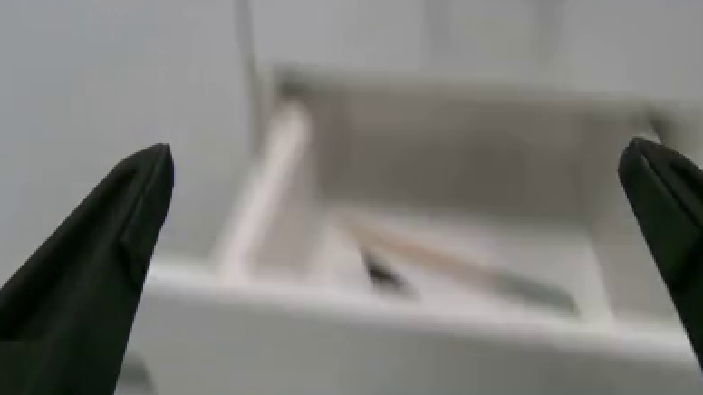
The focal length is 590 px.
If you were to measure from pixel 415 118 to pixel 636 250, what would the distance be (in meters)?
0.288

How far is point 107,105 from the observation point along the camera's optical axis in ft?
1.766

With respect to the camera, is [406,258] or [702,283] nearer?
[702,283]

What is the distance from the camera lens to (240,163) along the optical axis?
55.4 cm

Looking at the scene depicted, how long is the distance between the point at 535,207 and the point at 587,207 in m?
0.053

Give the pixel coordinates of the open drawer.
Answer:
(414, 381)

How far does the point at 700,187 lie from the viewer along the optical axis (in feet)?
0.356

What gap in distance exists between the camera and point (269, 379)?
1.145 feet

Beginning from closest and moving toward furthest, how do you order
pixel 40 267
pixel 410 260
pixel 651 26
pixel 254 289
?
pixel 40 267
pixel 254 289
pixel 651 26
pixel 410 260

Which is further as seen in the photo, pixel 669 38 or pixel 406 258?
pixel 406 258

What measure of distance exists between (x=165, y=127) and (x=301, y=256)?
170 mm

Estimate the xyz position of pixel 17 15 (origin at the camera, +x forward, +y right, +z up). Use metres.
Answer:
(0.500, -0.280, 0.152)

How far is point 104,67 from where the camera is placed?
0.517 metres

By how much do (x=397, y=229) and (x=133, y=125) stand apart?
273mm

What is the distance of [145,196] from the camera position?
113 mm

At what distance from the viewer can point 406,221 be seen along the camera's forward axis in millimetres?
618

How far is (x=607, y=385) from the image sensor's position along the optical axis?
30.7cm

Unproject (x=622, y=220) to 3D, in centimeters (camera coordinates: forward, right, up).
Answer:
(54.4, 25.0, -2.1)
